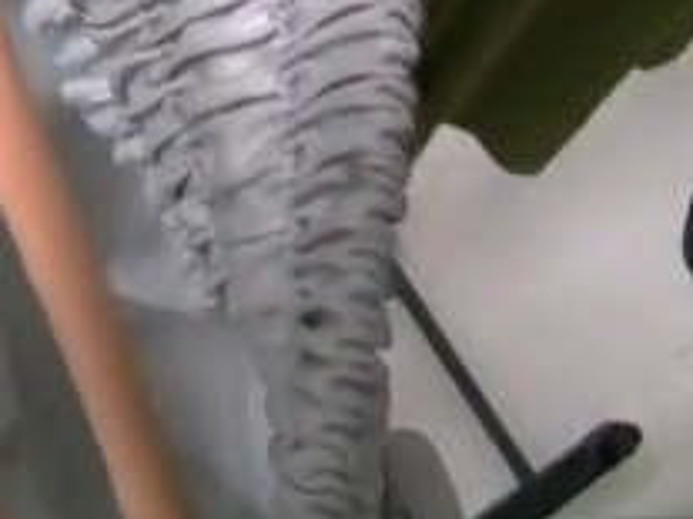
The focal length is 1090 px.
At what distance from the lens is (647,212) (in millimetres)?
1316

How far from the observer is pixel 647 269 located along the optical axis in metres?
1.296

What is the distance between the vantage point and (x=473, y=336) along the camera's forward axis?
120.7 centimetres

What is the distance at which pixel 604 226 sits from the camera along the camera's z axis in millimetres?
1292

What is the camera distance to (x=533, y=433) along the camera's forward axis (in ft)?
3.952

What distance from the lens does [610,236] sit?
1.293 m

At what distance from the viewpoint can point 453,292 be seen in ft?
3.976

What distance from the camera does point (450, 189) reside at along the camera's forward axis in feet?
4.078
